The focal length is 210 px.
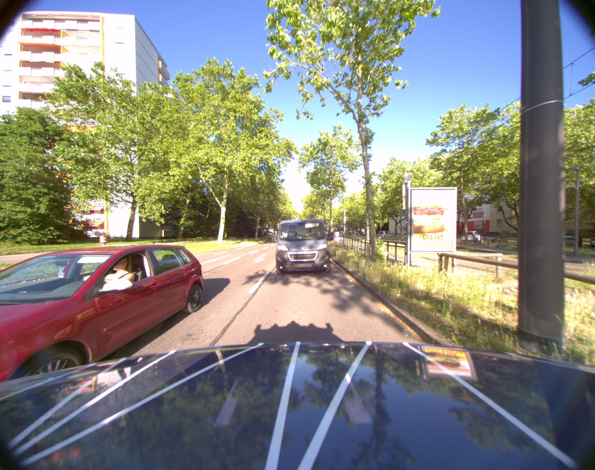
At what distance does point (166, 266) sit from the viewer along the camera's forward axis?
12.9ft

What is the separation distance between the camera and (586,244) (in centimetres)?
2085

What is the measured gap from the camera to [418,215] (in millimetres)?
6268

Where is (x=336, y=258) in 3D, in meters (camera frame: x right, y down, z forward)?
(2.00, 1.13, 10.93)

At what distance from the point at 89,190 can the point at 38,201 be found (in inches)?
117

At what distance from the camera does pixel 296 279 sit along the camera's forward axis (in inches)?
303

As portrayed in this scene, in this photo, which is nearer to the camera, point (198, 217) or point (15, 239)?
point (15, 239)

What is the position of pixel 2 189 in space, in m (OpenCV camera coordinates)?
(-19.80, -3.22, 13.96)

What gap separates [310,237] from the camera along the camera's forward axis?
844 centimetres

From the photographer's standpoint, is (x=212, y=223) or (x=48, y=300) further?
(x=212, y=223)

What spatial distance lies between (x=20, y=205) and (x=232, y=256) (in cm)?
1442

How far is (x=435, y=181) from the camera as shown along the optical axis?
3580cm

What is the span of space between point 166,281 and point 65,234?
2194 cm

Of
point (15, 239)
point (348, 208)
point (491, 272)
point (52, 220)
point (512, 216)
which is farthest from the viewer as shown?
point (348, 208)

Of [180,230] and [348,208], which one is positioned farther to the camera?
[348,208]

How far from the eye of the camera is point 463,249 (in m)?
15.3

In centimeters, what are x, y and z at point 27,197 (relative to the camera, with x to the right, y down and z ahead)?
(-1885, -275, 1452)

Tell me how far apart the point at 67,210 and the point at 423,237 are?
82.7ft

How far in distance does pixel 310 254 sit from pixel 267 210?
47.3 meters

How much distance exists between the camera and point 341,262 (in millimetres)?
10119

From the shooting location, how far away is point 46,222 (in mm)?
15835

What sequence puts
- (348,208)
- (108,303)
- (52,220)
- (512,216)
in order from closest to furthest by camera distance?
(108,303)
(52,220)
(512,216)
(348,208)

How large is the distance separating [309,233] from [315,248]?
2.31 m
